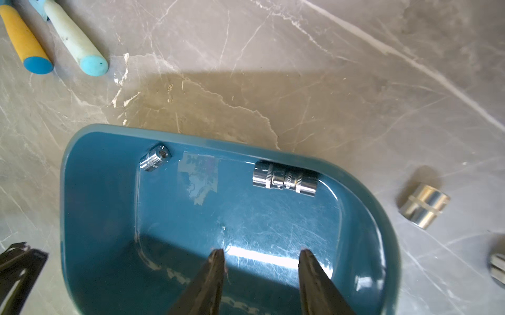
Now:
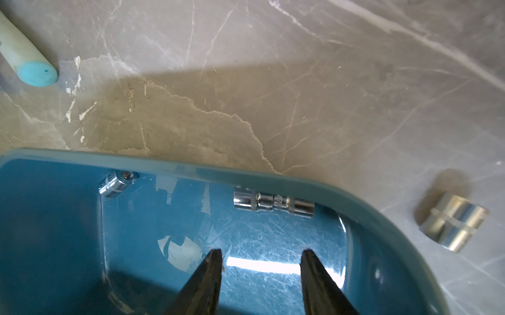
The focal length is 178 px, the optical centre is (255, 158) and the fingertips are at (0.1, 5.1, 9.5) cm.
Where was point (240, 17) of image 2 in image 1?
[266, 32]
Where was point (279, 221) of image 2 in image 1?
[287, 200]
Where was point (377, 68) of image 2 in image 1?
[374, 82]
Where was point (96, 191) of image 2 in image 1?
[137, 164]
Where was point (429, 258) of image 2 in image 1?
[405, 236]
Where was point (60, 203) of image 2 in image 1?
[110, 171]
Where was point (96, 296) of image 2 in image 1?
[129, 253]
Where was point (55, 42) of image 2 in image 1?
[108, 40]
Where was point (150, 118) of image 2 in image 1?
[184, 109]
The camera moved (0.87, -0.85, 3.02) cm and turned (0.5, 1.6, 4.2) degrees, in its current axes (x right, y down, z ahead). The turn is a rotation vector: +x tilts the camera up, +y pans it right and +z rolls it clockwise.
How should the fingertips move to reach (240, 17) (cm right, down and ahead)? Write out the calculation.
Match in image 1: (266, 32)
Lens distortion: small
Without the rotation = (266, 32) rotated by (-0.5, -1.6, -4.2) degrees = (252, 34)
Disparity in y = 34 - 17 = 17 px
Pixels from centre = 34 - 158 = -124 px
Depth = (focal length * move down - pixels from centre * move ahead) / disparity = (178 * (-0.85) - (-124) * 3.02) / 17 = (-151.3 - (-374.48)) / 17 = 223.18 / 17 = 13.1 cm
Right of the camera ~ -1.2 cm
Down from the camera ~ -9.7 cm
Offset = (right, down, depth) - fingertips = (-1.2, -9.7, 13.1) - (0.1, 5.1, 9.5) = (-1.3, -14.8, 3.6) cm
If I closed now, would that point be between the fingertips? no
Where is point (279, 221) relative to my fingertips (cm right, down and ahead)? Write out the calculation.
Match in image 1: (287, 200)
Lens distortion: small
Without the rotation = (287, 200) rotated by (-0.5, -1.6, -4.2) degrees = (285, 199)
Disparity in y = 199 - 221 = -22 px
Pixels from centre = 199 - 158 = 41 px
Depth = (focal length * move down - pixels from centre * move ahead) / disparity = (178 * (-0.85) - 41 * 3.02) / (-22) = (-151.3 - 123.82) / (-22) = -275.12 / (-22) = 12.5 cm
Right of the camera ~ 1.7 cm
Down from the camera ~ 4.2 cm
Offset = (right, down, depth) - fingertips = (1.7, 4.2, 12.5) - (0.1, 5.1, 9.5) = (1.6, -0.9, 3.0) cm
If I closed now, would that point be between the fingertips? no
